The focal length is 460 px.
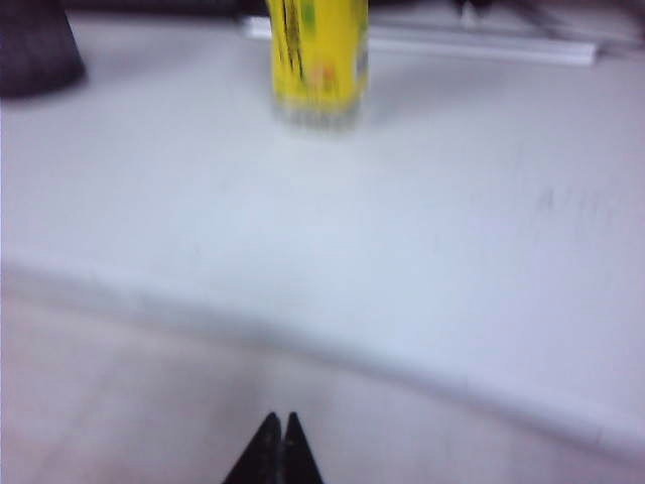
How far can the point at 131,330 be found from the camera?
182 millimetres

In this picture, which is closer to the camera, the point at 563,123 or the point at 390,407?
the point at 390,407

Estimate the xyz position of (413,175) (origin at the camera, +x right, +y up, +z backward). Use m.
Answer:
(0.046, 0.035, -0.249)

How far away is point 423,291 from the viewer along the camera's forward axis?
0.620 feet

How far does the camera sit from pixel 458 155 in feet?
0.859

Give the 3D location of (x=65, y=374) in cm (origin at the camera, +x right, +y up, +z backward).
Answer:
(-9.7, -4.9, -16.9)

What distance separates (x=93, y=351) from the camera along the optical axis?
0.577ft

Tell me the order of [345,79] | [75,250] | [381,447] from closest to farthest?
[381,447] → [75,250] → [345,79]

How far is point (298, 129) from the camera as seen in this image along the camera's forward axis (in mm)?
290

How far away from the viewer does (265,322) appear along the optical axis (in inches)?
7.16

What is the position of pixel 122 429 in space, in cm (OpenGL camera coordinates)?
(-6.8, -6.3, -15.3)

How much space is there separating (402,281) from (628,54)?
302mm

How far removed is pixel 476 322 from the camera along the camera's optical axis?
0.581ft

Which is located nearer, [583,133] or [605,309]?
[605,309]

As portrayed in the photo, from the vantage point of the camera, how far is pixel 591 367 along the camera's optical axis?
16.1 cm

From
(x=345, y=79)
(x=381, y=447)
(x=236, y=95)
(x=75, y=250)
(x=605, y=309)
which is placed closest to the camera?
(x=381, y=447)

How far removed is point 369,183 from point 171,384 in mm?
140

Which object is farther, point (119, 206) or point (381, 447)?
point (119, 206)

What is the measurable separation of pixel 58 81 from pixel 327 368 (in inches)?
12.13

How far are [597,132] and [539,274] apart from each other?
13.3 centimetres

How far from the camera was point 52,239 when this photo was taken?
221 mm

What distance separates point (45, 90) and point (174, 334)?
256 millimetres
